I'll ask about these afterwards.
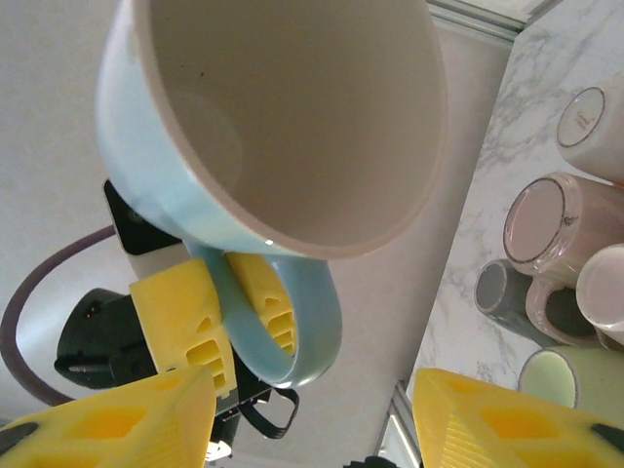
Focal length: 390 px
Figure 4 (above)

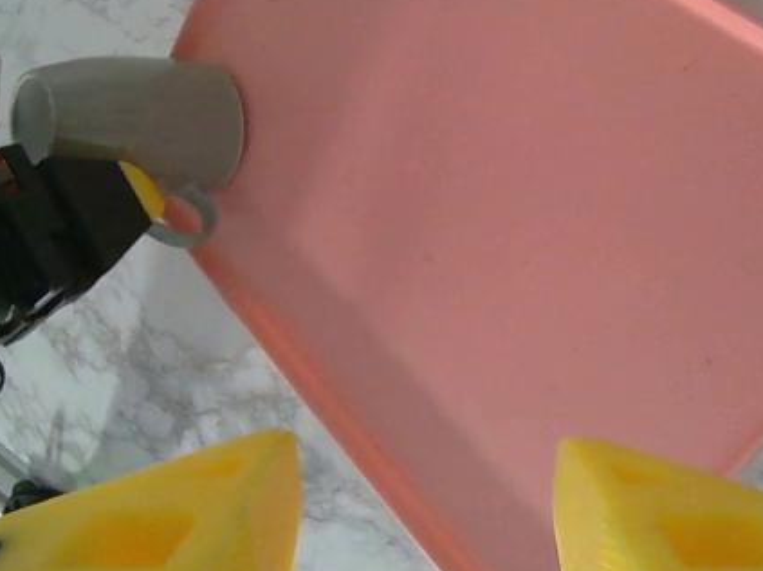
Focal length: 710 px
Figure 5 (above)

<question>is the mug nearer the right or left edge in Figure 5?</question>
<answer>left</answer>
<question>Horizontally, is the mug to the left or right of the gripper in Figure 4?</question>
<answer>right</answer>
